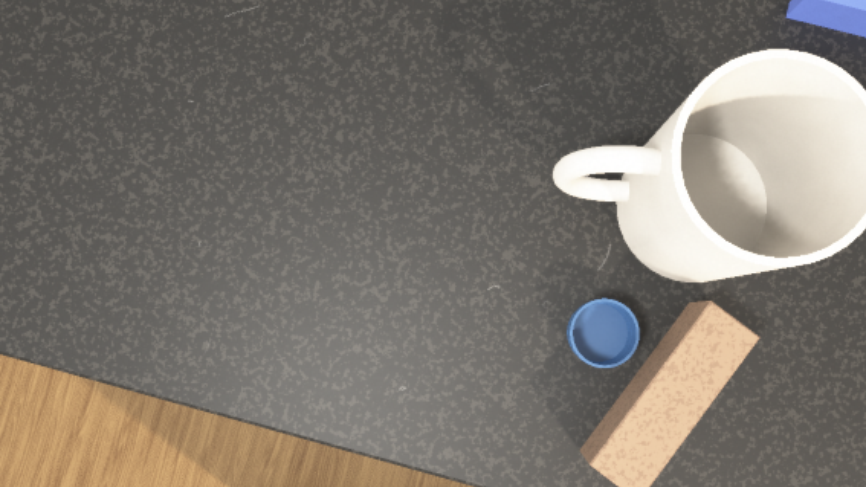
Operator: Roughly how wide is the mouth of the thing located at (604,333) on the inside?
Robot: Roughly 2.9 centimeters.
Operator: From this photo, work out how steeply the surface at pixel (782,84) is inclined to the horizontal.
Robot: Roughly 90°.
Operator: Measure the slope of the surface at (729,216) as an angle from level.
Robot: Roughly 0°.
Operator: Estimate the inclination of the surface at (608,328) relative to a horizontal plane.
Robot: Roughly 0°.
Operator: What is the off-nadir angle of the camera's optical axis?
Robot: Roughly 8°.
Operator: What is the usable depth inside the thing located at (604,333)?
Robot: Roughly 1.7 centimeters.
